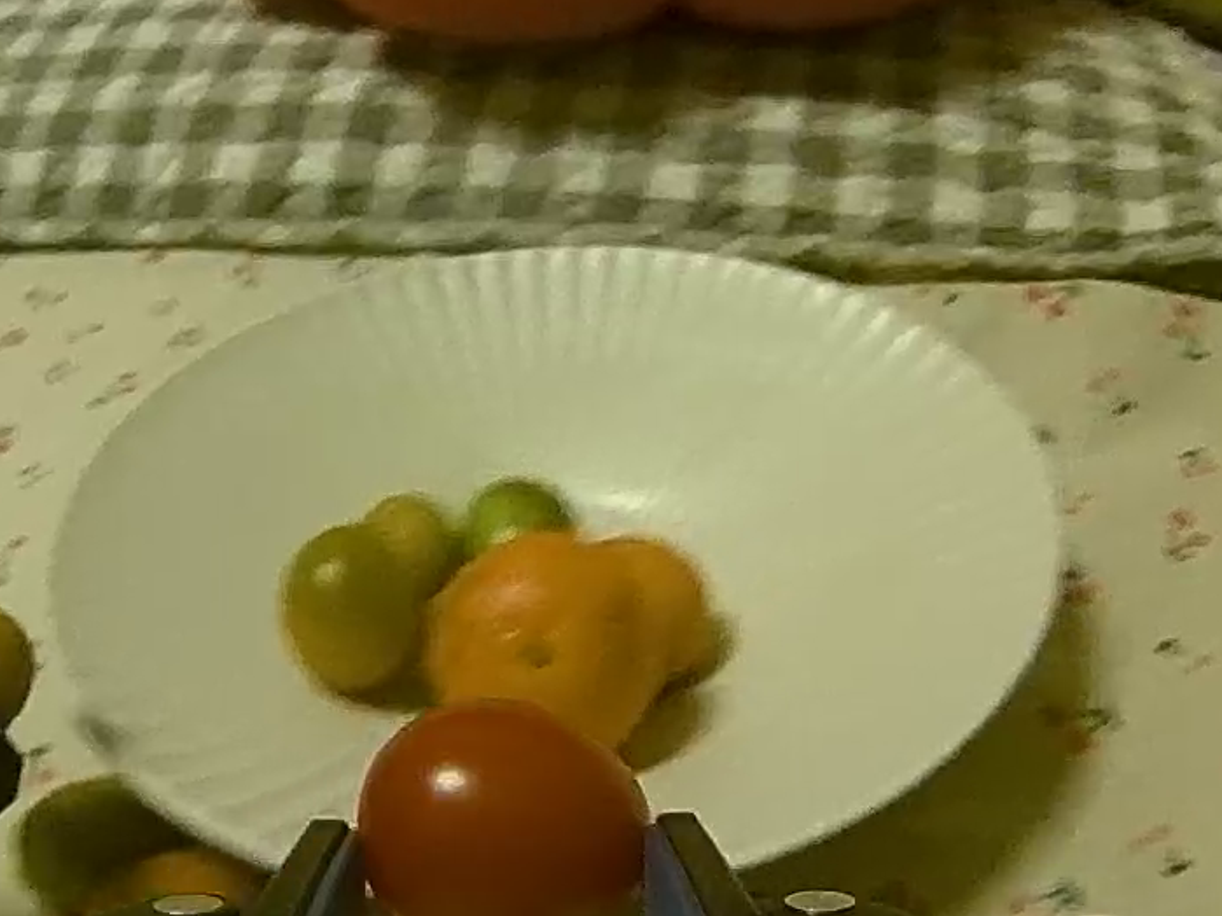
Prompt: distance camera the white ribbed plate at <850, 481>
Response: Maybe 29.0 cm.

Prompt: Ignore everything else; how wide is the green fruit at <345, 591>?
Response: 2.7 cm or so.

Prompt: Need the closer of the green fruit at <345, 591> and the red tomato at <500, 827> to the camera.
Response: Should be the red tomato.

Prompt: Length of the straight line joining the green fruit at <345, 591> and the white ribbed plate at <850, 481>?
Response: The distance is about 11.8 cm.

